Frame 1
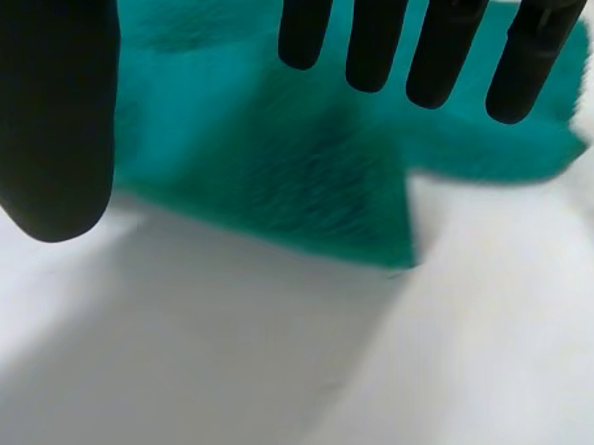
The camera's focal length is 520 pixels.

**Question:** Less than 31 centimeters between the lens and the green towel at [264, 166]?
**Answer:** yes

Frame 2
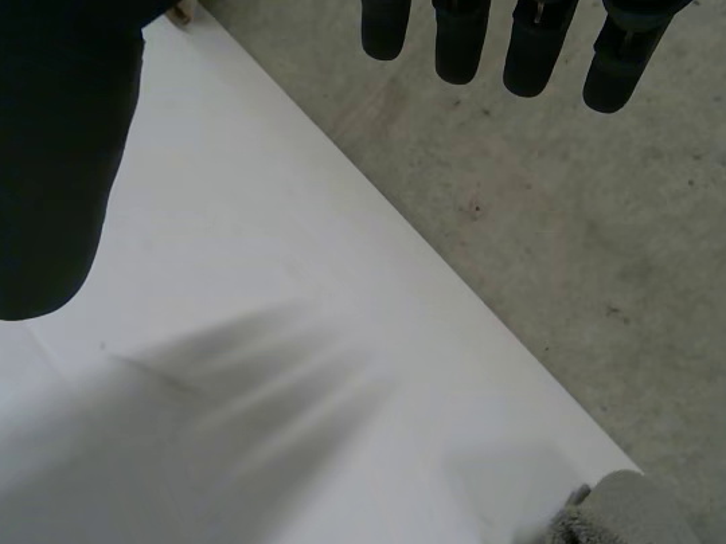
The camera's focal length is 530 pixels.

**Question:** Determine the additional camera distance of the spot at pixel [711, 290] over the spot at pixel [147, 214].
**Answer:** approx. 27.3 centimeters

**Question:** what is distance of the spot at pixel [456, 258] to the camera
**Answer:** approx. 69.1 centimeters

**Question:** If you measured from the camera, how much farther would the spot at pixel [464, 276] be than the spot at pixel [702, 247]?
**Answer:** approx. 11.1 centimeters

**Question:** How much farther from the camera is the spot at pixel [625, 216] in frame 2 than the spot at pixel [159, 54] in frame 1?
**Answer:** 38.8 centimeters

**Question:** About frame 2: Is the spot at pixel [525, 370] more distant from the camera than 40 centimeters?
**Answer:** yes

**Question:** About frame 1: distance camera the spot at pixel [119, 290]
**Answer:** approx. 15.5 centimeters

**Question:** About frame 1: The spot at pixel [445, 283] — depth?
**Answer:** approx. 20.7 centimeters

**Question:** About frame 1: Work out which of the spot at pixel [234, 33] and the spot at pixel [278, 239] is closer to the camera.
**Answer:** the spot at pixel [278, 239]

